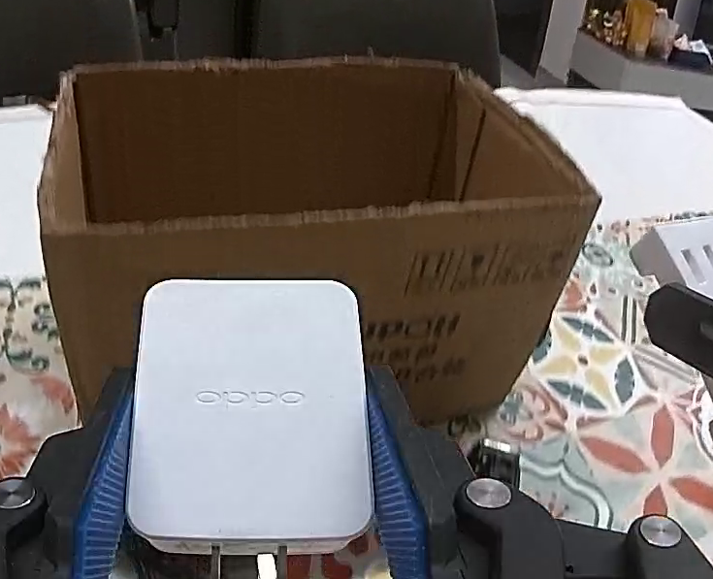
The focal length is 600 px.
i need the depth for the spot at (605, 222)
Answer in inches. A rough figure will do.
21 inches

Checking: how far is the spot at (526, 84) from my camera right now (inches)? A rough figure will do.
114 inches

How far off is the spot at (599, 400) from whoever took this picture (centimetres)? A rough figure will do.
36 centimetres

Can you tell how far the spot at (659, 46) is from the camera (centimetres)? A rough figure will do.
241 centimetres

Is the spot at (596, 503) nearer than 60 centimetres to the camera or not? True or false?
true

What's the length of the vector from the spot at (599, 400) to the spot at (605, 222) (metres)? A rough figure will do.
0.23 metres

